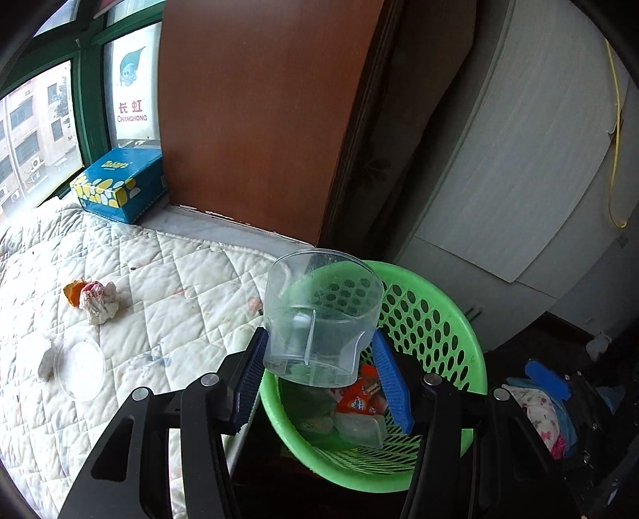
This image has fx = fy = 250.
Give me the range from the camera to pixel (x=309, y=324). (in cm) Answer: 10 cm
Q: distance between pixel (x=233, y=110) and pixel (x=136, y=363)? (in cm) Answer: 34 cm
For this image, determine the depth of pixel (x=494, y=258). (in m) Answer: 0.55 m
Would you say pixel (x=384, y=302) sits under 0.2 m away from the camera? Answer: no
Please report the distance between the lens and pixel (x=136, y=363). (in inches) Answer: 9 in
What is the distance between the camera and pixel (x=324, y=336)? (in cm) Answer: 10 cm
